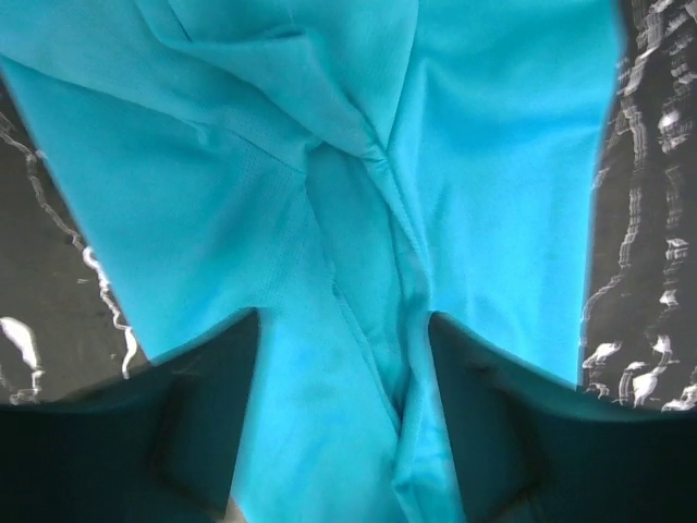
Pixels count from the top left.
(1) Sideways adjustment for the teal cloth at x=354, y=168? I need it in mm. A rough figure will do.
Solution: 3 mm right
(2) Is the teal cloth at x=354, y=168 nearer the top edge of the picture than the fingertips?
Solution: yes
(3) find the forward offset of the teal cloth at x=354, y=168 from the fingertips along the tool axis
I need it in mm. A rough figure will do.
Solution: 67 mm
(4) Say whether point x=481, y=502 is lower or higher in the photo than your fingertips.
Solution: lower
